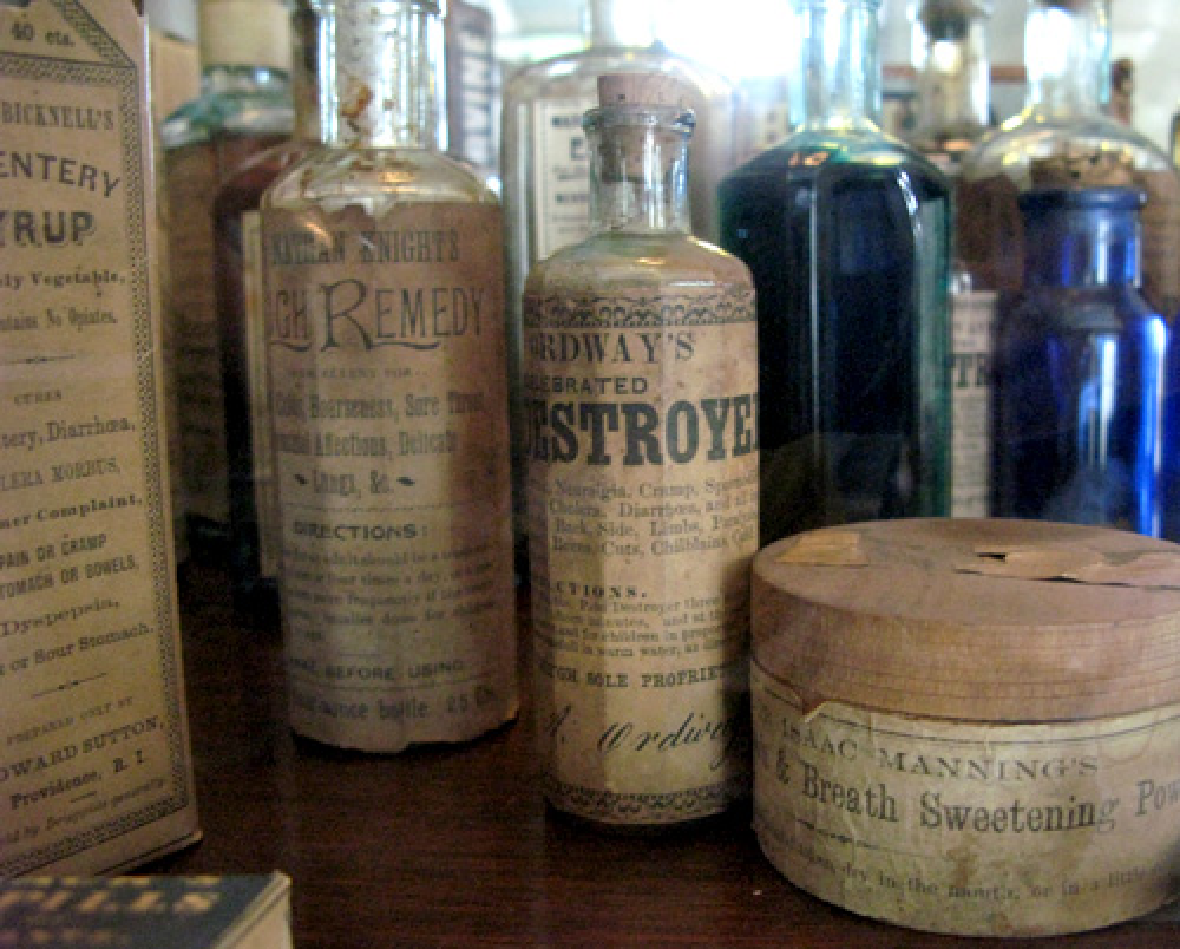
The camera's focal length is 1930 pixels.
* **lens-to-cork stopper near (640, 90) distance:** 34.8cm
* **distant one of the dark blue glass bottle near (1082, 369), the bottle neck near (638, 168):** the dark blue glass bottle
* **the dark blue glass bottle near (1082, 369)–the aged paper label near (390, 473) distance:** 15.9cm
* **spatial distance the bottle with cork stopper near (638, 485) to the cork stopper near (640, 90):** 7.1cm
* **distance from the surface at (418, 789) to the bottle neck near (638, 168):** 12.6cm
